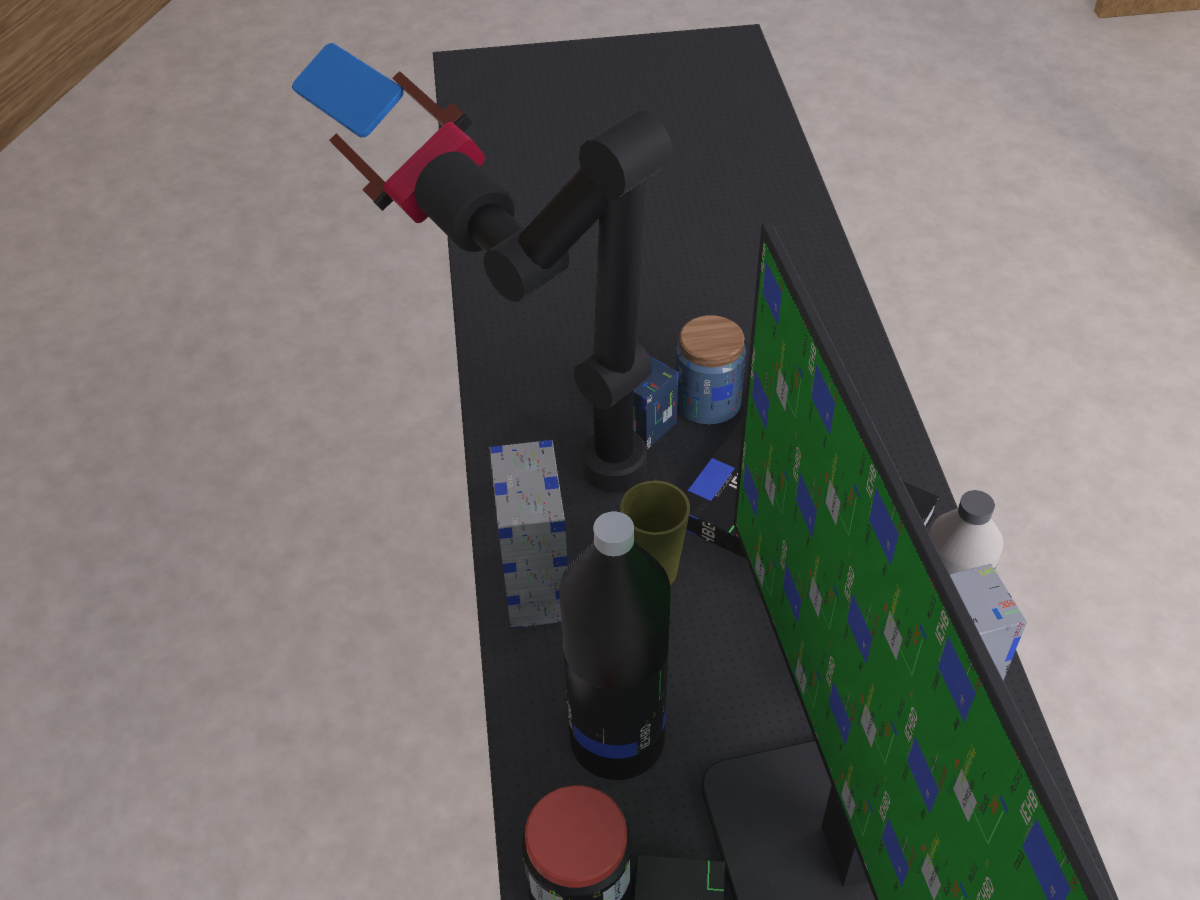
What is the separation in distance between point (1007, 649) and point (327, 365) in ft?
6.556

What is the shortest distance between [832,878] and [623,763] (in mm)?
201

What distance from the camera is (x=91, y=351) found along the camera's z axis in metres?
2.862

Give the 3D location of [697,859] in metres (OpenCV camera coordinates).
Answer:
(0.082, 0.344, 1.073)

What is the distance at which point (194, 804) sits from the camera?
6.974ft

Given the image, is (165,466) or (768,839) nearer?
(768,839)

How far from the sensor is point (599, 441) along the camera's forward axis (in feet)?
4.410

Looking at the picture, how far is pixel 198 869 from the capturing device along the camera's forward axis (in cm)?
205.0

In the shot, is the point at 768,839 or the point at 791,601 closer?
the point at 791,601

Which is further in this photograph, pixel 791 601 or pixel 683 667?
pixel 683 667

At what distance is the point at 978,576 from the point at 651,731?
31.2 cm

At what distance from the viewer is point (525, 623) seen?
49.60 inches

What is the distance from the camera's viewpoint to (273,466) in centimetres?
262.2

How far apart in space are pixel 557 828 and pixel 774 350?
41.1cm

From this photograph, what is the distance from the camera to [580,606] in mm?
982

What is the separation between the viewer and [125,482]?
2.601m

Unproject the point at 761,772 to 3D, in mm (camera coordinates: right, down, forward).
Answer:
(144, 288, 1144)
